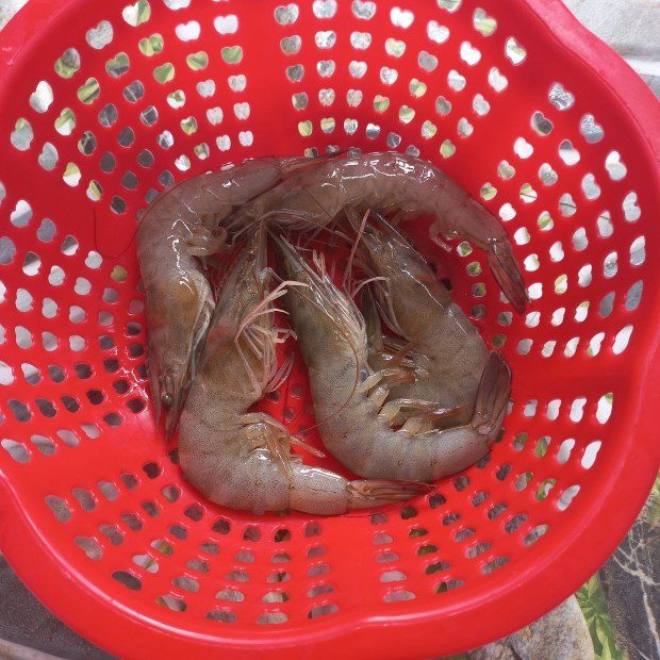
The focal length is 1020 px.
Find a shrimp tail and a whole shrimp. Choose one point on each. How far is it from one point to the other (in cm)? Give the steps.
Shrimp tail: at (492, 397), depth ≈ 40.3 cm
Whole shrimp: at (388, 199), depth ≈ 41.7 cm
Gap in the image plane ≈ 8.9 cm
Depth gap = 41.7 - 40.3 = 1.4 cm
Distance = √(gap in the image plane² + depth gap²) = √(8.9² + 1.4²) = 9.0 cm
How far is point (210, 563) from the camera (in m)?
0.38
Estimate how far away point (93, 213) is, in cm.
41.2
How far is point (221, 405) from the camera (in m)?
0.41
